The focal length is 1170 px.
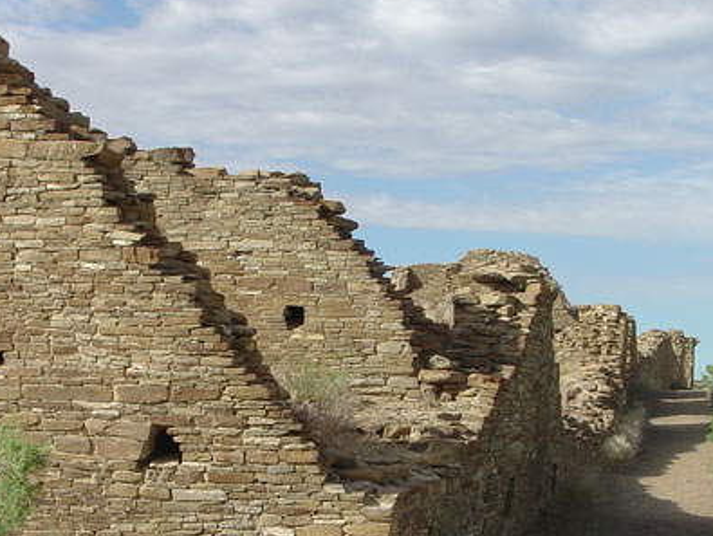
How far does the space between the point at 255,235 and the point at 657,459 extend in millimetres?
11509

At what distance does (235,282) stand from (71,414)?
428cm

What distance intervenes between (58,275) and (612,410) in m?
15.2

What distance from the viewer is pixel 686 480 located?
61.5 feet

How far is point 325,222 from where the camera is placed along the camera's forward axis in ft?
42.1

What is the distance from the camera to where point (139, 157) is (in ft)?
44.1

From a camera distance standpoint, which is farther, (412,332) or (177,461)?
(412,332)

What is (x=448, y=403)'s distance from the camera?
11821 millimetres

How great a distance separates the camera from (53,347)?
908cm

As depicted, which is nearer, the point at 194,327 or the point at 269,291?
the point at 194,327

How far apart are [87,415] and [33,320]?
86cm

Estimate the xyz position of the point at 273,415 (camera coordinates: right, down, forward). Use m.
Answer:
(-0.61, 1.10, 8.67)

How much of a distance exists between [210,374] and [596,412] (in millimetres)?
12478

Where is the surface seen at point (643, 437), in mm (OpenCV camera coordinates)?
(6030, 3564, 24219)

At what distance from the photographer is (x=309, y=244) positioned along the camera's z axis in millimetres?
12872

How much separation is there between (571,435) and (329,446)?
27.2ft

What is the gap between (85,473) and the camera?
29.3 ft

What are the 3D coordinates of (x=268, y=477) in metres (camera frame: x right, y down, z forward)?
(-0.65, 1.55, 8.62)

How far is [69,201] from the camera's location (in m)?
9.09

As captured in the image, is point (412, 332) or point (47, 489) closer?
point (47, 489)

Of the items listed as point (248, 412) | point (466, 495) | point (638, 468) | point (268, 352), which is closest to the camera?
point (248, 412)

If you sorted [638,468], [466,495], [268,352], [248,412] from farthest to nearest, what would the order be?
1. [638,468]
2. [268,352]
3. [466,495]
4. [248,412]

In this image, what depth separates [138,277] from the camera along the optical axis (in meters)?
8.91
